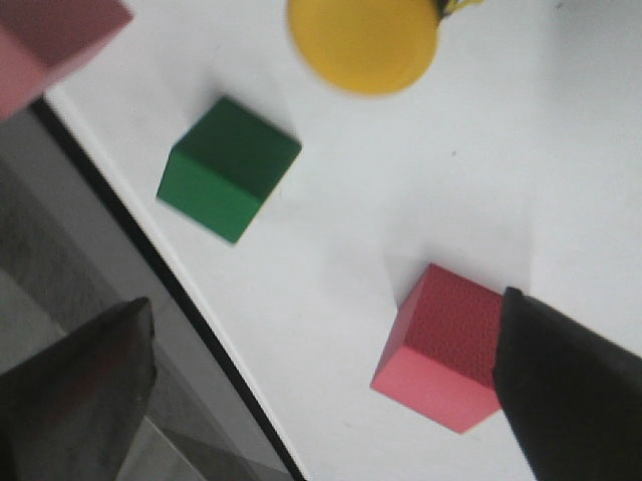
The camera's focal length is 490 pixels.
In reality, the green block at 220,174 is 4.6 cm wide.
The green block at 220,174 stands 4.7 cm high.
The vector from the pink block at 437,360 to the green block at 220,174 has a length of 13.6 cm.
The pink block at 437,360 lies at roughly 24.0 cm from the camera.
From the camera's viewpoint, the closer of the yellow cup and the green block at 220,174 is the yellow cup.
